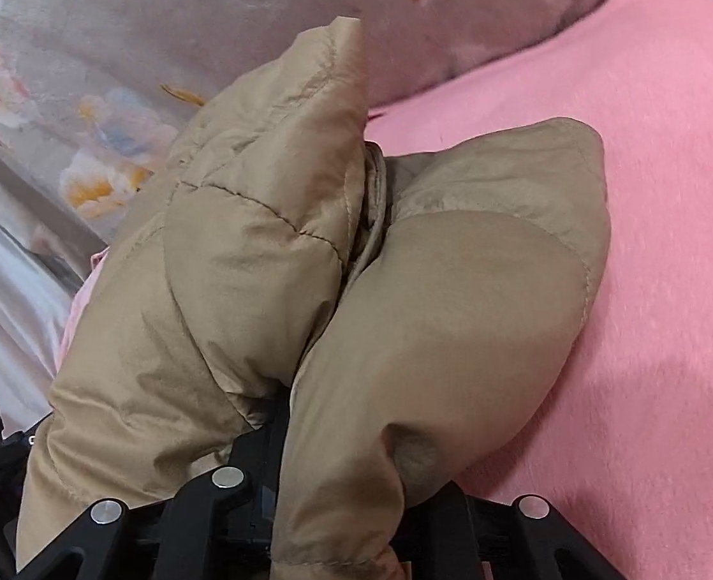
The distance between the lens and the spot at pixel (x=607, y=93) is 17 centimeters.
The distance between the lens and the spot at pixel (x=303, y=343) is 10 centimeters.
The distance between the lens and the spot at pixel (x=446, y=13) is 29 centimeters.
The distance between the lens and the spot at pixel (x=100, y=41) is 30 centimeters.
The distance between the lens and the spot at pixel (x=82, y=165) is 49 centimeters.
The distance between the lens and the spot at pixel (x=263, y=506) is 8 centimeters.
